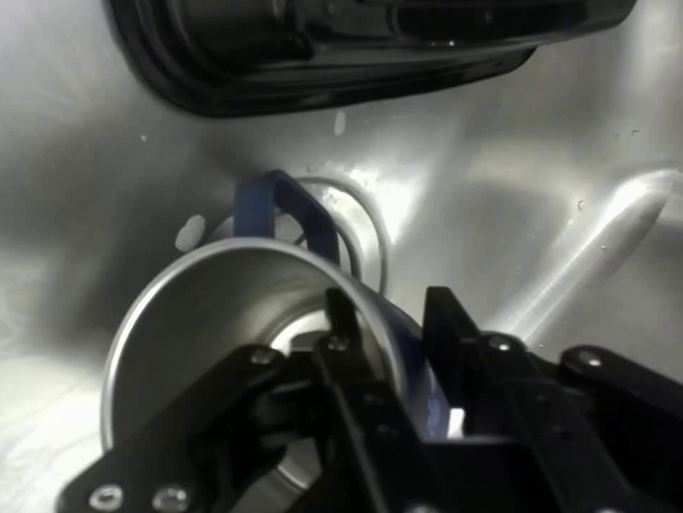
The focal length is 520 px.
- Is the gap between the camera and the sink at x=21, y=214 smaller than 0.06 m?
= no
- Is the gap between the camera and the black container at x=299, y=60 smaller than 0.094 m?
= no
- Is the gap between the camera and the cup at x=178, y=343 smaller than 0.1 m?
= no
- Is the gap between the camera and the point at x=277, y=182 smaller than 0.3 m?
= yes
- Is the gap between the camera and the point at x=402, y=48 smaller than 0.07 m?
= no
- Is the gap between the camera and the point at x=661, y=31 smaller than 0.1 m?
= no
